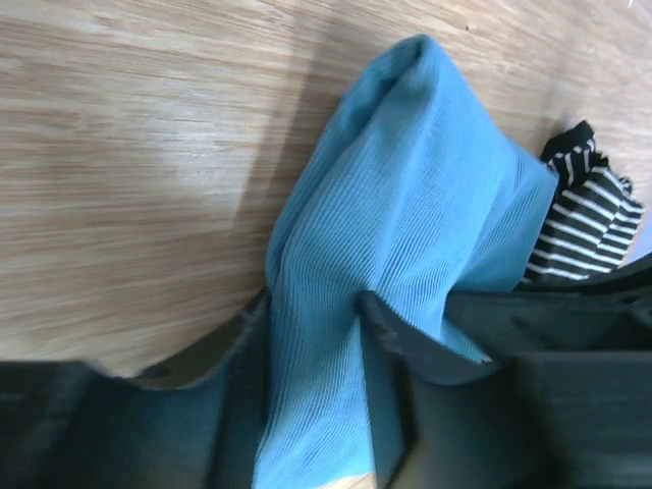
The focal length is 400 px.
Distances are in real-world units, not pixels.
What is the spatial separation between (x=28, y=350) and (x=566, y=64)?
0.291 meters

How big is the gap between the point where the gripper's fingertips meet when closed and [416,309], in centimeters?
4.2

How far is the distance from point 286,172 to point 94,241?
0.063 metres

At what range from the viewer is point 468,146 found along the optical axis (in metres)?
0.146

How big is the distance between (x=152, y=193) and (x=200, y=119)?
0.97 inches

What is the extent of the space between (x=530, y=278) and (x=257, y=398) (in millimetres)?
200

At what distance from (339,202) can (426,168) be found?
34 mm

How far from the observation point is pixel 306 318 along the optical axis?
13.1 cm

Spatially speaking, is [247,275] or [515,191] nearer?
[247,275]

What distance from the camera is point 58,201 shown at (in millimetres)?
98

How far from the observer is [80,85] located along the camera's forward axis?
0.092 m

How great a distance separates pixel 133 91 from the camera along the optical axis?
100 mm

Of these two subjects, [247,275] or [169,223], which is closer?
[169,223]

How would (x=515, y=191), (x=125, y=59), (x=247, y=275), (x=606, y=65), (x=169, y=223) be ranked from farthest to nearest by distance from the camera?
(x=606, y=65), (x=515, y=191), (x=247, y=275), (x=169, y=223), (x=125, y=59)

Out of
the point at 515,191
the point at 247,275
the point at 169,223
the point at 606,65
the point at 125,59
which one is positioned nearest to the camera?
the point at 125,59

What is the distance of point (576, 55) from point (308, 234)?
22.2 cm

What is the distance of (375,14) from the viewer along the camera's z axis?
5.40 inches

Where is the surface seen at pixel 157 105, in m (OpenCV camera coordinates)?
(-0.045, -0.037, 0.104)

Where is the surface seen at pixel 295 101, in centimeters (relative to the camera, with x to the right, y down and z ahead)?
(-1.0, -4.7, 13.0)

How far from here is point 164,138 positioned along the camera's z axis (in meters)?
0.108

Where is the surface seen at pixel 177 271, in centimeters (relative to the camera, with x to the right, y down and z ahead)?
(-4.7, 0.8, 12.5)

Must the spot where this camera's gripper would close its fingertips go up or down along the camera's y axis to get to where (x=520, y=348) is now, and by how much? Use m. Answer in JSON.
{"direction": "down", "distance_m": 0.031}

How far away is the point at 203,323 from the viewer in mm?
138

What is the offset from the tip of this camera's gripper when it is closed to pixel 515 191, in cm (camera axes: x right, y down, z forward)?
(9.2, -4.4, 3.7)

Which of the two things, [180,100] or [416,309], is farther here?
[416,309]

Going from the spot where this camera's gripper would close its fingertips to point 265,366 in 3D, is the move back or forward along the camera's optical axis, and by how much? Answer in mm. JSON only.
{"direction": "back", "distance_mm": 26}

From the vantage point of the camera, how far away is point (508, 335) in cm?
19.3
